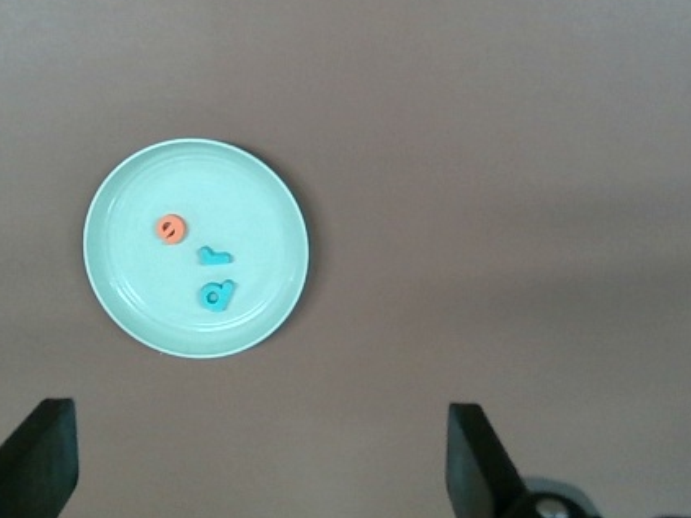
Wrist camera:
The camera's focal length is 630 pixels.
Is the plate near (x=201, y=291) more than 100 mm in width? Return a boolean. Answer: true
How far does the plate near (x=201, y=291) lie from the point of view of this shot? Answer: approximately 577 mm
